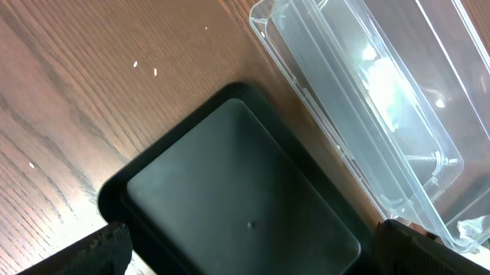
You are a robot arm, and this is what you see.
- Check whether the black tray @ (239, 217) sits less than 100mm away from the jaw tips.
(a) Yes
(b) No
- (b)
